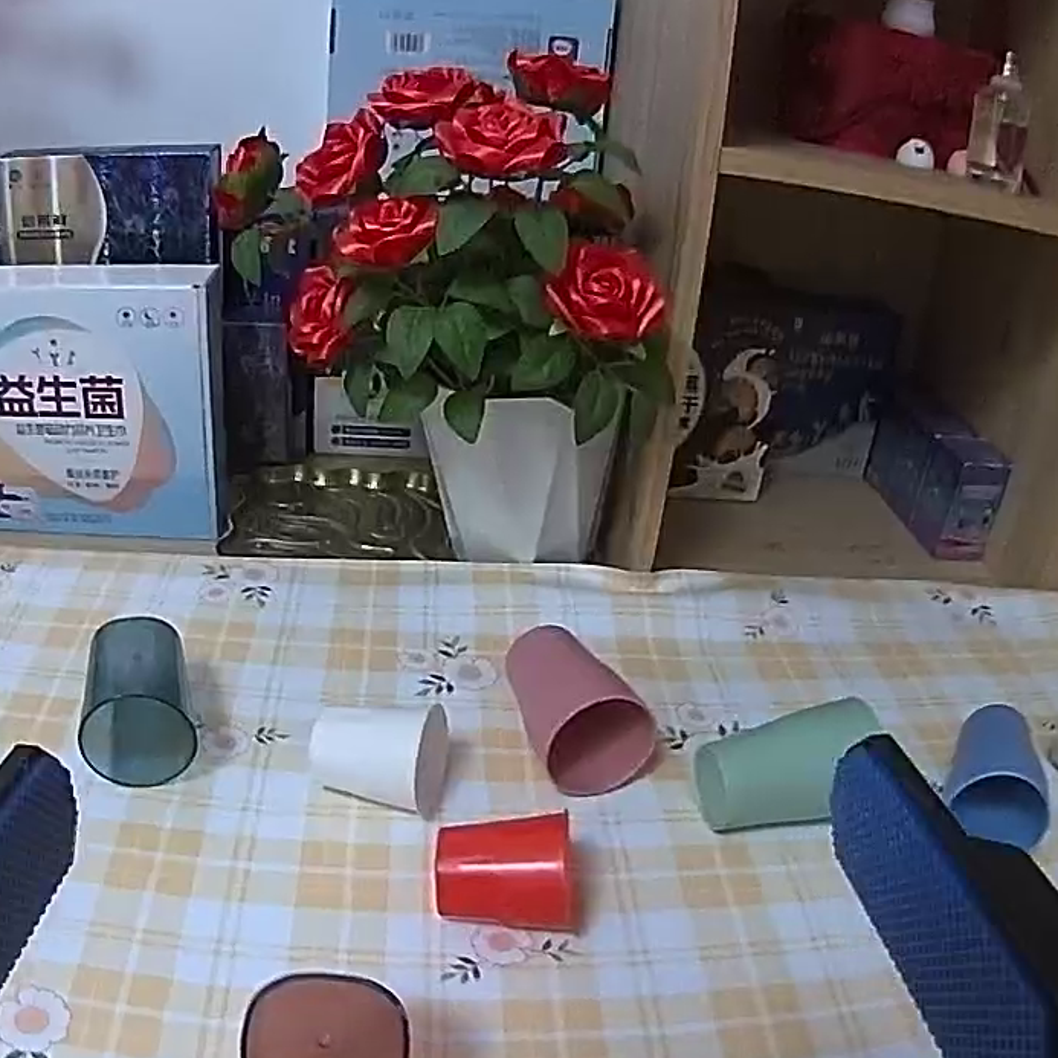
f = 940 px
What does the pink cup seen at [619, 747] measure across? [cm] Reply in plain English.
About 6.1 centimeters across.
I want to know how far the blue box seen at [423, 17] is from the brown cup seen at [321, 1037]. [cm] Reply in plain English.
Somewhere around 80.6 centimeters.
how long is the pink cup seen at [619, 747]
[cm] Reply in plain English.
It measures roughly 11.3 centimeters.
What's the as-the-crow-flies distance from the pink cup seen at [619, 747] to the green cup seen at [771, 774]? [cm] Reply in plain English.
Roughly 10.0 centimeters.
